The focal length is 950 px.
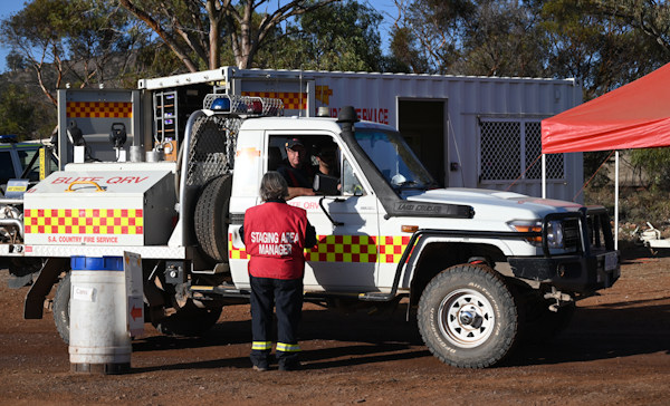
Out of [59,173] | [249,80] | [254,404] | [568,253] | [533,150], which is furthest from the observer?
[533,150]

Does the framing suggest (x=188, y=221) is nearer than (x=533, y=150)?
Yes

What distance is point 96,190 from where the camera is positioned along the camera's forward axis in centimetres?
866

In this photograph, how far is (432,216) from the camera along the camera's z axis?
7.72m

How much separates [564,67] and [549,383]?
29407 mm

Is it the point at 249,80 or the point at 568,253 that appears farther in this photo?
the point at 249,80

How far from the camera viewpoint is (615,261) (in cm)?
828

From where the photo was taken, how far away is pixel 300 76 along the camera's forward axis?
41.6 feet

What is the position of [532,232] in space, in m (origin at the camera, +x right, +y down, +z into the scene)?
(1.55, 0.23, 7.48)

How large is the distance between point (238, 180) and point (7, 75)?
63777 millimetres

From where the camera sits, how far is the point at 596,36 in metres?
33.9

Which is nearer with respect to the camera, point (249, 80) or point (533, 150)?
point (249, 80)

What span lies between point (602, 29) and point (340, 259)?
2863 centimetres

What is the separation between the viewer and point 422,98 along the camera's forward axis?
14625 mm

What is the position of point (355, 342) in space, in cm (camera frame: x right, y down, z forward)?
(21, 140, 951)

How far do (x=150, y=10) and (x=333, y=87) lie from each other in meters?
16.4

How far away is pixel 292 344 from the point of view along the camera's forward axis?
7.79 m

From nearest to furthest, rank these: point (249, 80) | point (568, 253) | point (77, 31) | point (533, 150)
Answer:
1. point (568, 253)
2. point (249, 80)
3. point (533, 150)
4. point (77, 31)

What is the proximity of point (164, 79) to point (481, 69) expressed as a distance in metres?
25.7

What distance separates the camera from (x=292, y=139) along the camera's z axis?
27.7ft

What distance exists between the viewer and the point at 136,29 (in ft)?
96.3

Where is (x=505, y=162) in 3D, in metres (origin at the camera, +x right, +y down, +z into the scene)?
(2.75, -0.66, 15.41)

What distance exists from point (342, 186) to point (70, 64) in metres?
40.6
